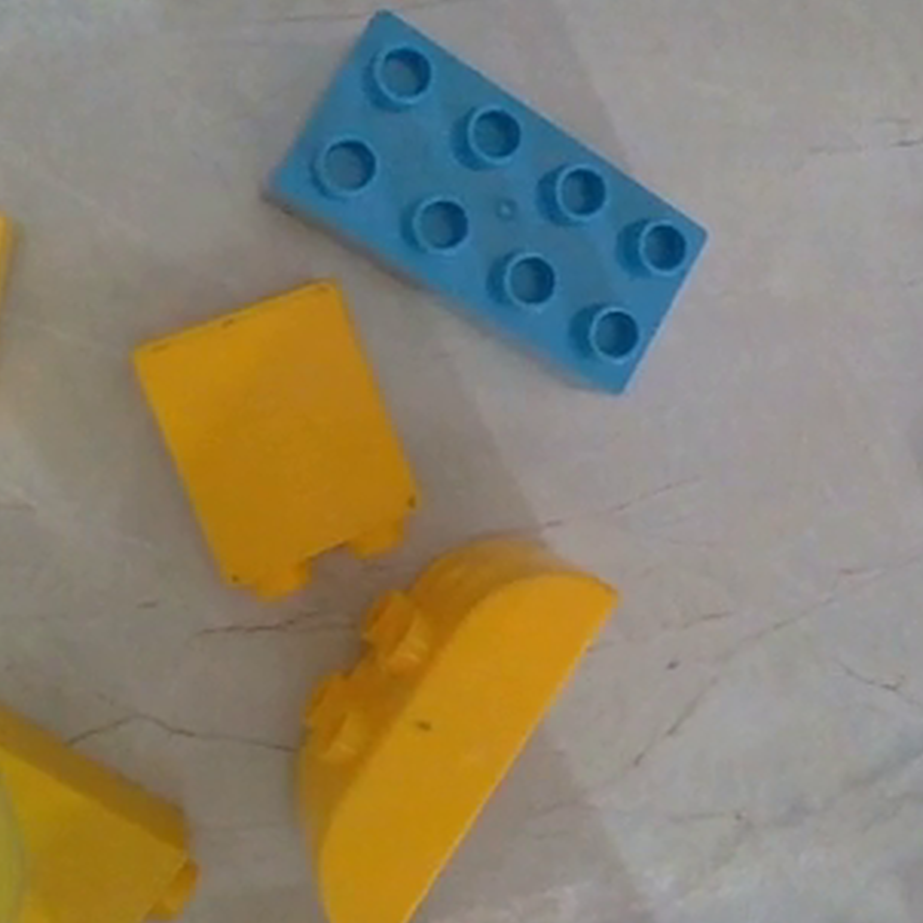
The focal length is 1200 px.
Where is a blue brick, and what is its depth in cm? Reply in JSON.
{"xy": [490, 200], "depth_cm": 18.5}
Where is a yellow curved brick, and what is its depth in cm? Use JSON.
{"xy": [435, 701], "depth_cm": 17.1}
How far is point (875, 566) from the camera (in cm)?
23.5
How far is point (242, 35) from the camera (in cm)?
18.8
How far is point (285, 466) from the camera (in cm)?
17.8
